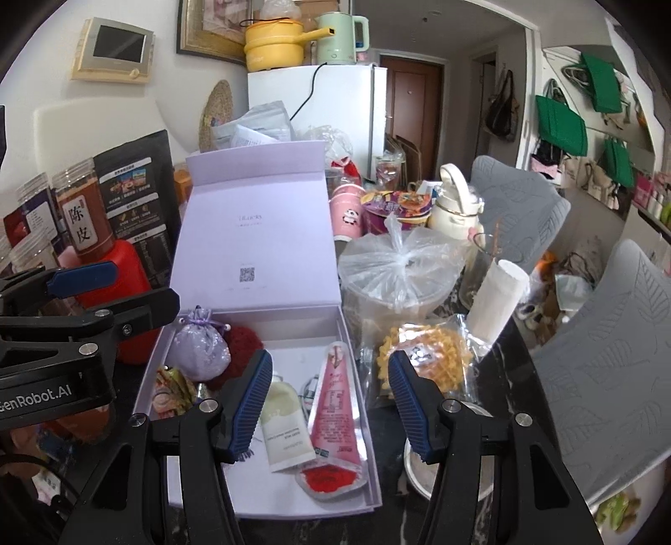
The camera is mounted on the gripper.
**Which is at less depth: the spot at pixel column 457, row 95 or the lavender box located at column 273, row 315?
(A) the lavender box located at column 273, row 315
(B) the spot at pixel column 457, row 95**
A

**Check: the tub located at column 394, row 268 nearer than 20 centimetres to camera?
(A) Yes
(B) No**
B

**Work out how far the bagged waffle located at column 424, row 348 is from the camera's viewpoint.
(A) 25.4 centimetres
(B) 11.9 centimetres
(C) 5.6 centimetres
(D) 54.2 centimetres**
A

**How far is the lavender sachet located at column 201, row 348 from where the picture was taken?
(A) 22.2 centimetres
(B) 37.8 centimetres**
A

